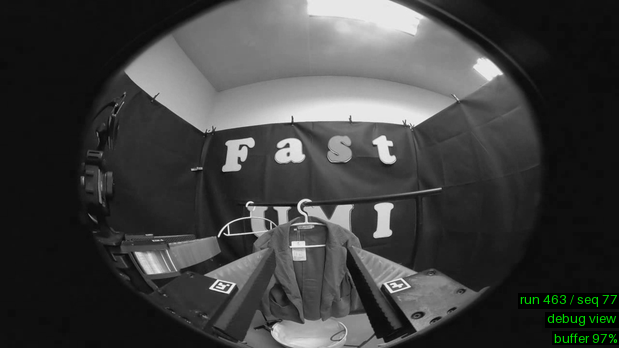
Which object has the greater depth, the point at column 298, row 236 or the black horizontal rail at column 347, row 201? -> the point at column 298, row 236
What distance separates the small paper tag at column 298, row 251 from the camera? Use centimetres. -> 49.0 centimetres
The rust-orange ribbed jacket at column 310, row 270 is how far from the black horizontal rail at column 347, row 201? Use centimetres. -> 33.1 centimetres
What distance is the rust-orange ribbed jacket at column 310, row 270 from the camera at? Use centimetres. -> 46.8 centimetres
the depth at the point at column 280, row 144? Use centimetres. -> 113.7 centimetres
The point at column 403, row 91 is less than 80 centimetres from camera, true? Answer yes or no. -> no
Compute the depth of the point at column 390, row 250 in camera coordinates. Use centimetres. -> 90.1 centimetres
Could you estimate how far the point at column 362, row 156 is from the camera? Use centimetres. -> 111.1 centimetres
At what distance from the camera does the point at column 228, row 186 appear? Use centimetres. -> 103.6 centimetres
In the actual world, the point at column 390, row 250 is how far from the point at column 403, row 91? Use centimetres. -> 249.2 centimetres
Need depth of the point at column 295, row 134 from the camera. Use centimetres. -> 116.7 centimetres
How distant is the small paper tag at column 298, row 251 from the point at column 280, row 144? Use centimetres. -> 89.1 centimetres
